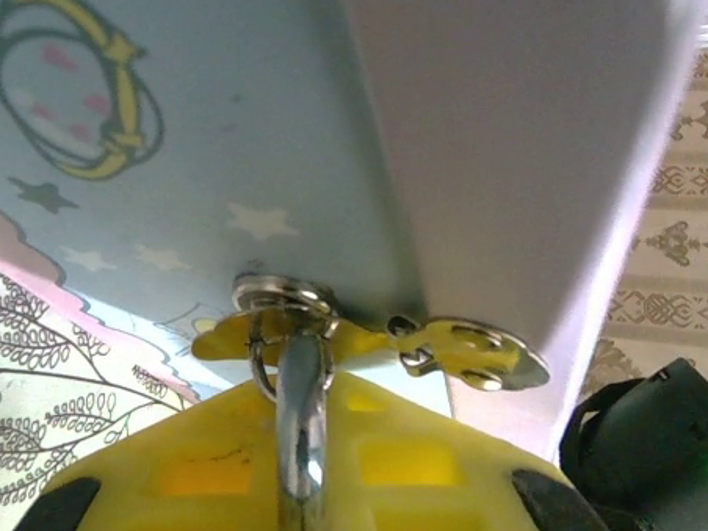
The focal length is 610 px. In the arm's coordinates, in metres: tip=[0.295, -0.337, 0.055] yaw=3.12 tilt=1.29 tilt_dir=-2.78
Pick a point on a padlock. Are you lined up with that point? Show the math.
Padlock: pixel (350, 348)
Where the gripper would land if lowered vertically: (96, 376)
Gap right in the picture ~ -0.006 m (measured parallel to the ground, though from here the point appears right of the landing spot)
Gap up in the picture ~ 0.012 m
Picture right, in the arm's axes = (cos(yaw), sin(yaw)) = (cos(3.12), sin(3.12)) = (-1.000, 0.022)
Picture up, in the arm's axes = (-sin(yaw), cos(yaw)) = (-0.022, -1.000)
Move = gap right * picture right + gap up * picture up = -0.006 * (-1.000, 0.022) + 0.012 * (-0.022, -1.000) = (0.006, -0.012) m
Goal = tip + move = (0.295, -0.337) + (0.006, -0.012) = (0.301, -0.349) m
Distance to move = sqrt(0.006**2 + (-0.012)**2) = 0.013 m
Lined up (within 0.02 m)? 0.013 < 0.02, so yes
